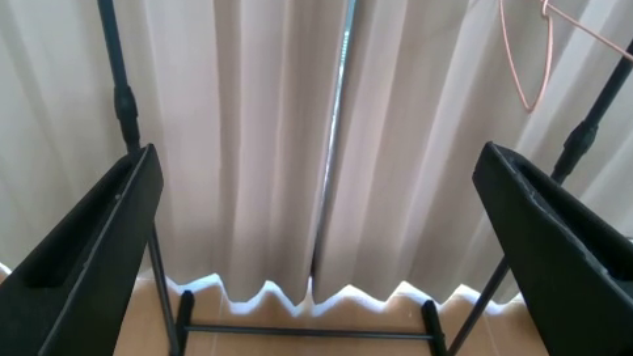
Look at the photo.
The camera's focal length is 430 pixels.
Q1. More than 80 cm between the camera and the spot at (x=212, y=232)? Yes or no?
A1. yes

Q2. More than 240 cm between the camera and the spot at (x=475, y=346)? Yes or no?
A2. no

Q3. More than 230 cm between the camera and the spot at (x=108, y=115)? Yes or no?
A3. no

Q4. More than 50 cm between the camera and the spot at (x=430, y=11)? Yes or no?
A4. yes

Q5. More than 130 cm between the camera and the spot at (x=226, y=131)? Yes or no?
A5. no

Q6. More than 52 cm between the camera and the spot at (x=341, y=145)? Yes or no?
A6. yes

